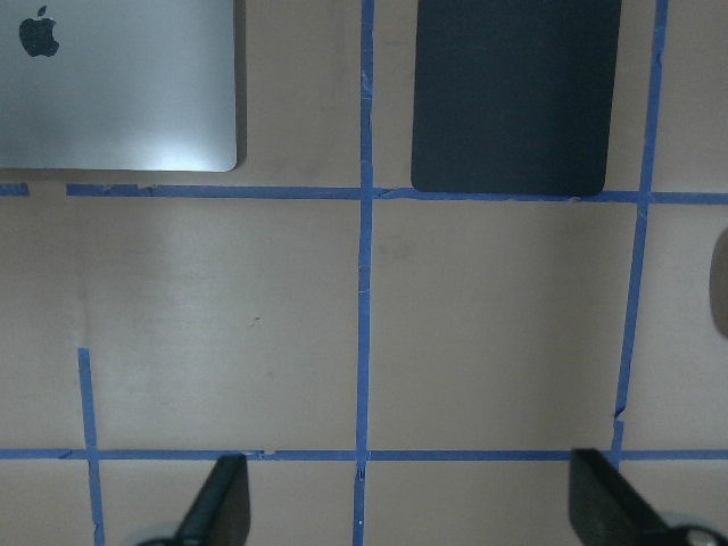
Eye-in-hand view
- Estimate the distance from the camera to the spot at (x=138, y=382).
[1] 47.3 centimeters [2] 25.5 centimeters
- 1
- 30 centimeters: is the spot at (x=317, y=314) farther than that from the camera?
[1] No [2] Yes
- 2
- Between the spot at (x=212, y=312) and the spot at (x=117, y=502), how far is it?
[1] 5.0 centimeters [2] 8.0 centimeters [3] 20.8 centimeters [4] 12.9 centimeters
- 3
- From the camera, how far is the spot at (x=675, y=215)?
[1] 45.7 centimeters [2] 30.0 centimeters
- 1
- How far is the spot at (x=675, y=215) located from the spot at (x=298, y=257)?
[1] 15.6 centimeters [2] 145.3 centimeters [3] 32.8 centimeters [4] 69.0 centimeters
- 3
